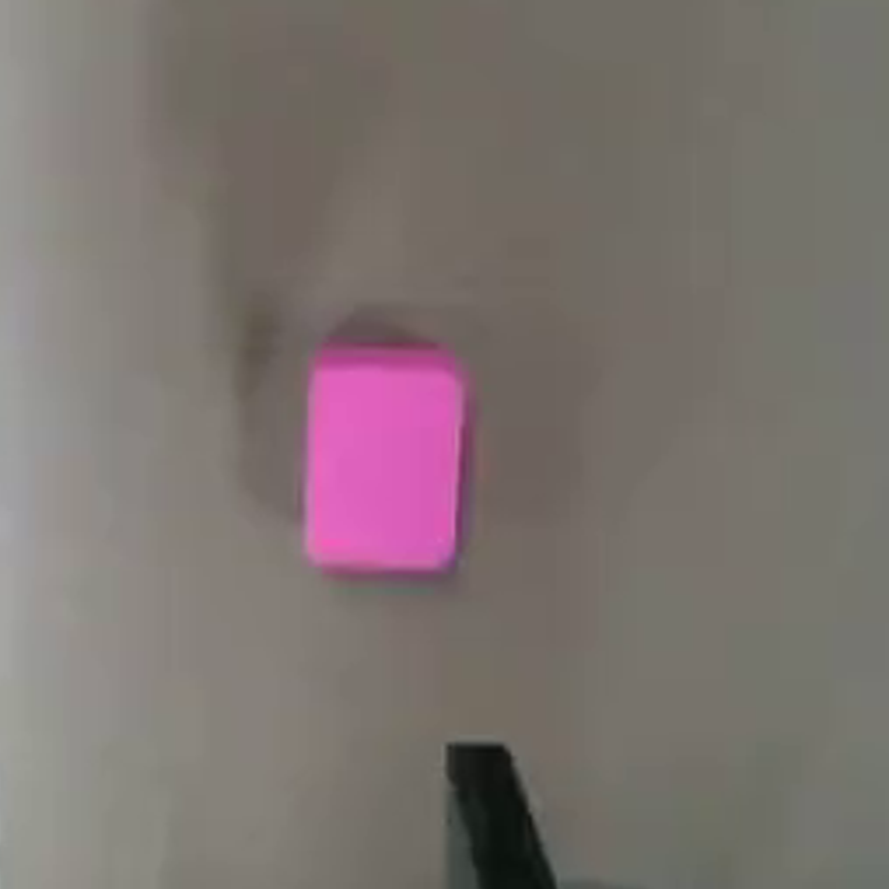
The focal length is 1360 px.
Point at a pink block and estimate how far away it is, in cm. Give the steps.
Location: (383, 453)
Edges: (386, 348), (386, 572)
Span in pixels = 572 - 348 = 224 px
Real span: about 3.5 cm
Depth = focal length * real span / span in pixels = 1360 * 3.5 / 224 = 21.2 cm
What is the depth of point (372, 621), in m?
0.230
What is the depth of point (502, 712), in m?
0.233
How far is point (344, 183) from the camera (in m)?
0.212
